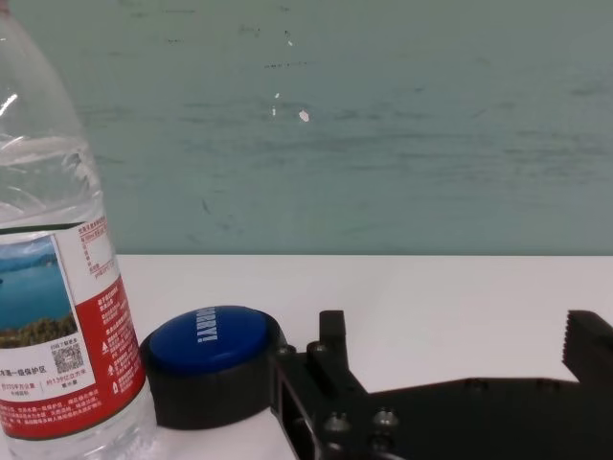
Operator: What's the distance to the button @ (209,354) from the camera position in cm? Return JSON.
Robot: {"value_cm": 29.4}
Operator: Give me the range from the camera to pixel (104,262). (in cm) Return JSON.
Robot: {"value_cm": 24.3}
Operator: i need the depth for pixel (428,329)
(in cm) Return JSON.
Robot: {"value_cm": 37.4}
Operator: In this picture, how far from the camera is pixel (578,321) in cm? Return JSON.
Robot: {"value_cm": 16.9}
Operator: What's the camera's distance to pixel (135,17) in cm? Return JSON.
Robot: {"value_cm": 49.8}
